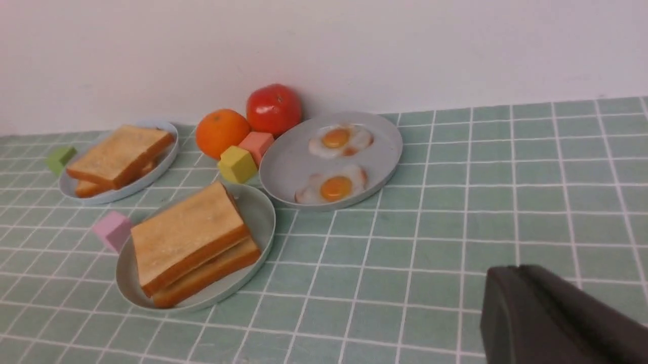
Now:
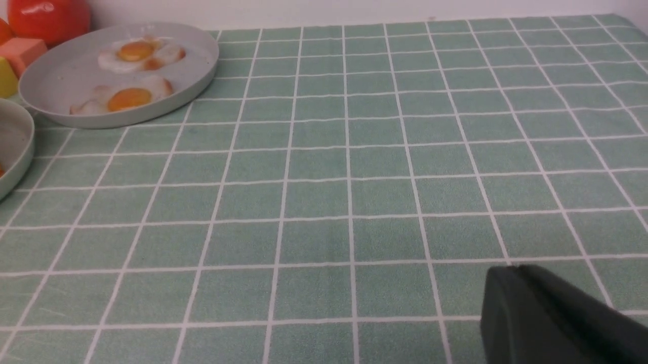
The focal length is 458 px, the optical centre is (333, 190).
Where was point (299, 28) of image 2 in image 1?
[469, 109]
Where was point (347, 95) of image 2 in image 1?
[516, 185]
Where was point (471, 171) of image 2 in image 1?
[635, 276]
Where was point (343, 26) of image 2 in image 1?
[511, 106]
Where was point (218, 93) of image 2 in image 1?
[402, 180]
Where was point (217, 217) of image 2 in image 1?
[409, 301]
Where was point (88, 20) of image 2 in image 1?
[299, 114]
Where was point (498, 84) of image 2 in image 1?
out of view
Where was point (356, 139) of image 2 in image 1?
[524, 234]
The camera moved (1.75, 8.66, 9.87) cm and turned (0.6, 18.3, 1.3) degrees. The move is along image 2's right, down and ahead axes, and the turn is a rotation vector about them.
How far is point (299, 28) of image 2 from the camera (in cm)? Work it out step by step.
In image 1: (469, 109)
Lens distortion: small
Without the rotation = (469, 109) rotated by (-0.6, -18.3, -1.3) degrees = (317, 116)
Parallax in y = 116 - 28 = 88 px
Pixels from centre = 116 - 190 = -74 px
Depth = (focal length * move down - pixels from centre * move ahead) / parallax = (458 * 8.66 - (-74) * 9.87) / 88 = (3966.28 - (-730.38)) / 88 = 4696.66 / 88 = 53.4 cm
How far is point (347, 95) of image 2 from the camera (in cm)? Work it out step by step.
In image 1: (516, 185)
Lens distortion: small
Without the rotation = (516, 185) rotated by (-0.6, -18.3, -1.3) degrees = (361, 188)
Parallax in y = 188 - 95 = 93 px
Pixels from centre = 188 - 190 = -2 px
Depth = (focal length * move down - pixels from centre * move ahead) / parallax = (458 * 8.66 - (-2) * 9.87) / 93 = (3966.28 - (-19.74)) / 93 = 3986.02 / 93 = 42.9 cm
